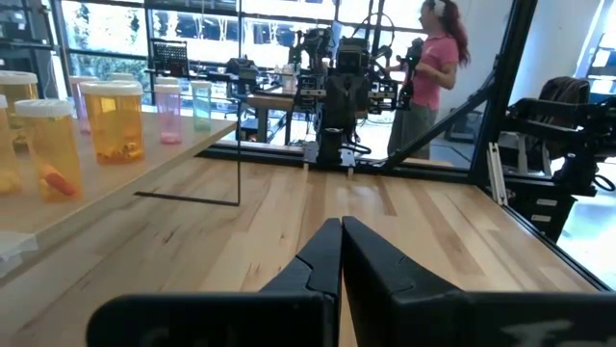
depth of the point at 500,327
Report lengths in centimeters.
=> 3.6 centimeters
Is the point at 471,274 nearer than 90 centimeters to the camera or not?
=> yes
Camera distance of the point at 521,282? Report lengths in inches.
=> 15.9 inches
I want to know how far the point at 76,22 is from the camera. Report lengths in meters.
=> 3.862 meters
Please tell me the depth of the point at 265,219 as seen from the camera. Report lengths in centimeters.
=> 50.1 centimeters
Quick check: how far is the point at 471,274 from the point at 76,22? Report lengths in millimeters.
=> 5106 millimeters
